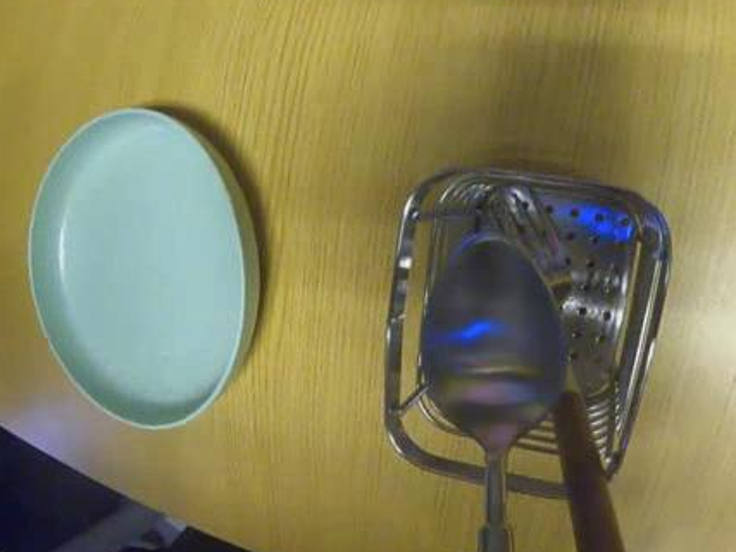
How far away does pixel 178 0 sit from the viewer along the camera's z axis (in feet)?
1.065

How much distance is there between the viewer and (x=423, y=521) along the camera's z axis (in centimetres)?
28.7

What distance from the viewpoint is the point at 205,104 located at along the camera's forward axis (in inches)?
12.50

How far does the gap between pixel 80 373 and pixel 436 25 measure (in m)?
0.341

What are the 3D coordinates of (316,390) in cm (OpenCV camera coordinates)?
(-3.0, 7.1, 30.5)

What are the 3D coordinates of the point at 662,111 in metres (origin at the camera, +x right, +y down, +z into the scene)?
(0.121, -0.086, 0.211)

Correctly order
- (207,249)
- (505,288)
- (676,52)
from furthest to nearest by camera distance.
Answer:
(207,249) → (676,52) → (505,288)

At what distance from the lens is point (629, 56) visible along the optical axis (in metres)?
0.214

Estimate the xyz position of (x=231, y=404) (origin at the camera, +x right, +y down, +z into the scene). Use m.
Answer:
(-0.087, 0.087, 0.334)

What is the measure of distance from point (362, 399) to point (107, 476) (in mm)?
278

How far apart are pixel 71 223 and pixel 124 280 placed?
70mm

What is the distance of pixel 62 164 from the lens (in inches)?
13.25

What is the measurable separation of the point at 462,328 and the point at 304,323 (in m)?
0.169

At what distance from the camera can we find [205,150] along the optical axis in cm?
29.1

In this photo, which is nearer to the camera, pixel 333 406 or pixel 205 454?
pixel 333 406

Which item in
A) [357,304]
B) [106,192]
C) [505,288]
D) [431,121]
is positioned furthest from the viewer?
[106,192]

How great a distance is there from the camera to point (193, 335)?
0.333 meters

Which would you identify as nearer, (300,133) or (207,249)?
(300,133)

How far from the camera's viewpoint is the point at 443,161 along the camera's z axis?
0.847ft

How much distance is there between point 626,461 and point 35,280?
404 mm

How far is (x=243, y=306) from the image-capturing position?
28.6 cm

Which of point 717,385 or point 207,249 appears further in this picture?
point 207,249

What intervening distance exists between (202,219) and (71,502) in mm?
1359
